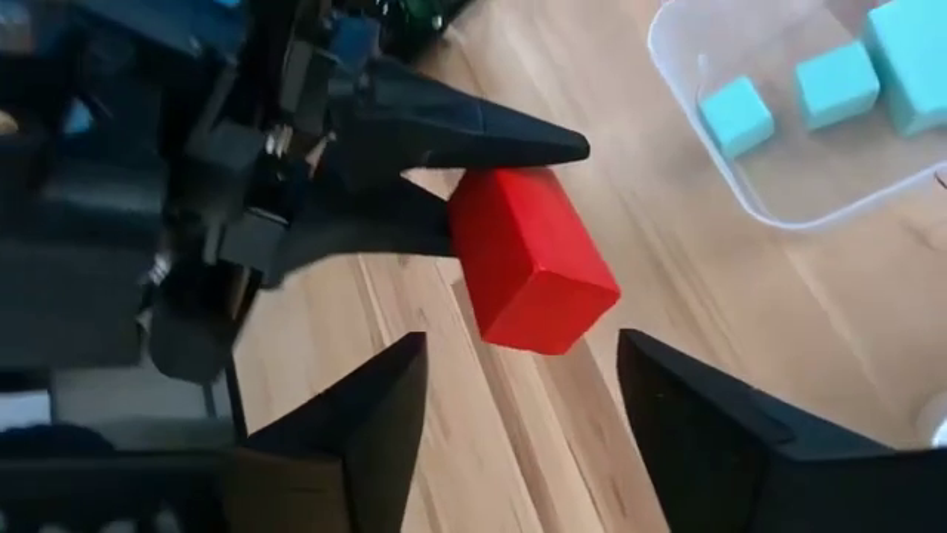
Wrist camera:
Tell me how wide the red block at (x=540, y=282) is. Answer: The red block at (x=540, y=282): about 0.036 m.
dist the red block at (x=540, y=282) to the small solid teal block at (x=734, y=113)? Answer: Somewhere around 0.216 m.
Check the length of the red block at (x=540, y=282). Answer: About 0.056 m.
I want to know how far the small solid teal block at (x=734, y=113) is from the camera. Answer: Around 0.262 m.
Need depth of the red block at (x=540, y=282) from the camera. Answer: I'd estimate 0.110 m.
